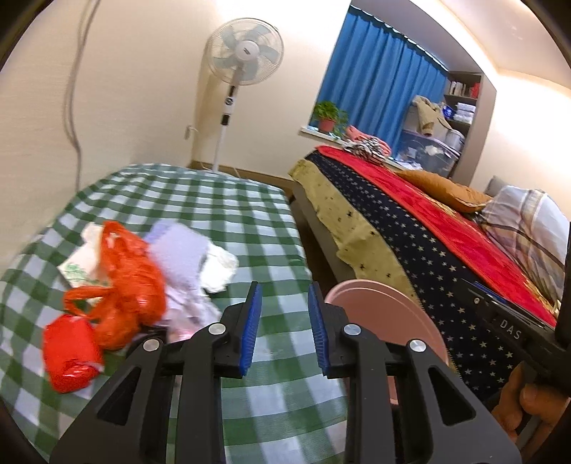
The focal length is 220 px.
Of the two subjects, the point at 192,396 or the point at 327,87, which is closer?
the point at 192,396

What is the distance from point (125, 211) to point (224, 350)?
1.239ft

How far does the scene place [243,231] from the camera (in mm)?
380

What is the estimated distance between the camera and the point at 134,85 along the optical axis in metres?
0.376

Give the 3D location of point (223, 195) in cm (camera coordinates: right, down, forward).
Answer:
(-14.5, -9.0, 50.1)

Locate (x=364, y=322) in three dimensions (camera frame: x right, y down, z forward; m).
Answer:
(0.162, 0.183, 0.404)

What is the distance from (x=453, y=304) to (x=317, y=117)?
179.1 cm

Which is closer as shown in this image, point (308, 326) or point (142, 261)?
point (142, 261)

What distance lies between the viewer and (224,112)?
1.146m

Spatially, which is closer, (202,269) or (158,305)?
(158,305)

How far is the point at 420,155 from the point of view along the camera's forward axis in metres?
1.942

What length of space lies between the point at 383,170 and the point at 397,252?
0.564m

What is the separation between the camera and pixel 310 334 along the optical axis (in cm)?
22.9

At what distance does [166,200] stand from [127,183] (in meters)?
0.125

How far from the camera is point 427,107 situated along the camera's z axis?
5.735 feet

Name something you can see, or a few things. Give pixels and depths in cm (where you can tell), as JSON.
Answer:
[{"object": "orange bag", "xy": [125, 282], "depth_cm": 15.1}, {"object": "red wad", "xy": [70, 353]}, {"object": "checked worktop", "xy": [221, 214], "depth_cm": 40.6}]

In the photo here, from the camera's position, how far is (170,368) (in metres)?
0.061

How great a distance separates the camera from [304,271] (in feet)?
1.076
